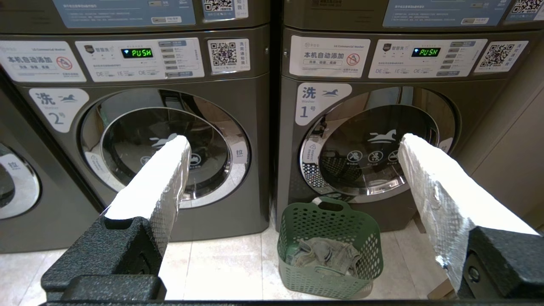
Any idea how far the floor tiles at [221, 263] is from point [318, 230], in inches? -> 18in.
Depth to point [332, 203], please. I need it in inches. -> 43in.
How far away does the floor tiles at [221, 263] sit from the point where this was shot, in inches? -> 49in.
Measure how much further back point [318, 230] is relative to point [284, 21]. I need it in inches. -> 22in.
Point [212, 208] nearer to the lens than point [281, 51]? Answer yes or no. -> No.
